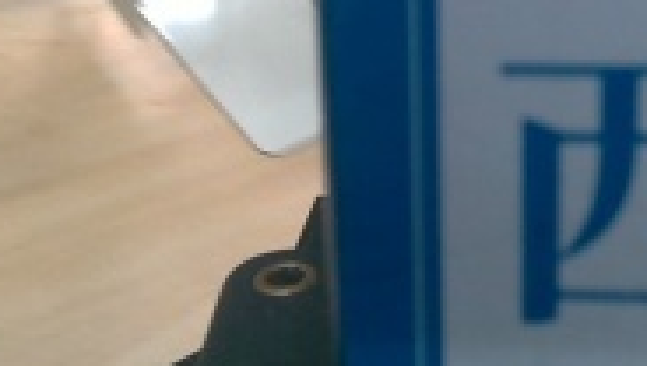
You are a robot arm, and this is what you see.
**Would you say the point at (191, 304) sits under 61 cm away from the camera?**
Yep.

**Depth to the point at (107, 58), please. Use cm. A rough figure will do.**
37 cm.

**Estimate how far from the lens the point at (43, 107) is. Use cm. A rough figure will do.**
34 cm.

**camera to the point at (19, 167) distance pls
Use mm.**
323 mm.

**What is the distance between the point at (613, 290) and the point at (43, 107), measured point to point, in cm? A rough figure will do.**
33 cm.

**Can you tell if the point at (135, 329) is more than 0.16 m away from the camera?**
Yep.

